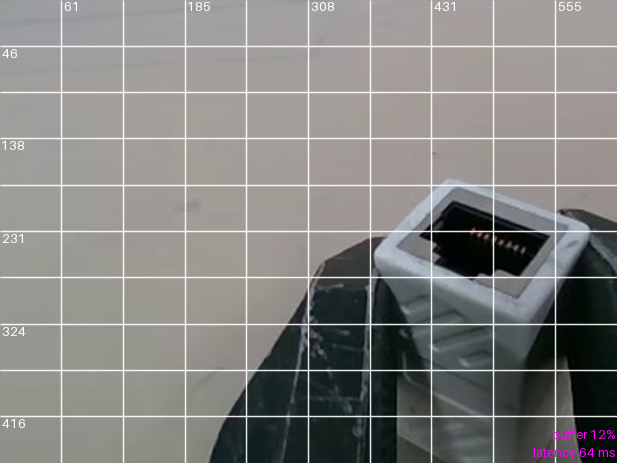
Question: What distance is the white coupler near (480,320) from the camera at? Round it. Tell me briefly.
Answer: Maybe 3 inches.

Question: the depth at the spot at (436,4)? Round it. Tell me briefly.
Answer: About 7 inches.

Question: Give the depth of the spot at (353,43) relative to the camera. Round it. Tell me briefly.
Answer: Roughly 7 inches from the viewpoint.

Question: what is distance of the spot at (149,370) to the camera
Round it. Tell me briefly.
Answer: It's about 4 inches away.

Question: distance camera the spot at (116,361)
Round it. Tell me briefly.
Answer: 4 inches or so.

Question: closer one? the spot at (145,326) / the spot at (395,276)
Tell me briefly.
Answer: the spot at (395,276)

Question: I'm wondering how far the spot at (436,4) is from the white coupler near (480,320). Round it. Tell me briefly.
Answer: Roughly 5 inches in a straight line.

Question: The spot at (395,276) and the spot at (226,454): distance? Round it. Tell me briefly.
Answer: Straight line: 1 inch.

